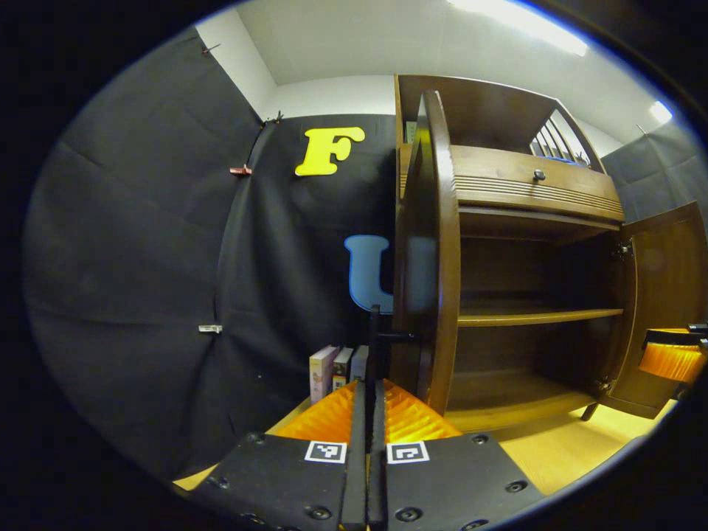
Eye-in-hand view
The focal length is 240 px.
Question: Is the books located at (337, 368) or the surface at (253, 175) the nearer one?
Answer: books located at (337, 368)

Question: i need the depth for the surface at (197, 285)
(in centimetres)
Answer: 67.8

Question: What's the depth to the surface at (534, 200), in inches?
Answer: 13.6

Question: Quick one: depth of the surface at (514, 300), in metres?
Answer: 0.641

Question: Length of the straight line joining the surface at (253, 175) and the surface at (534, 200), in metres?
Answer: 1.042

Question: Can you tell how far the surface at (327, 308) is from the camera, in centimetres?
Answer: 85.7

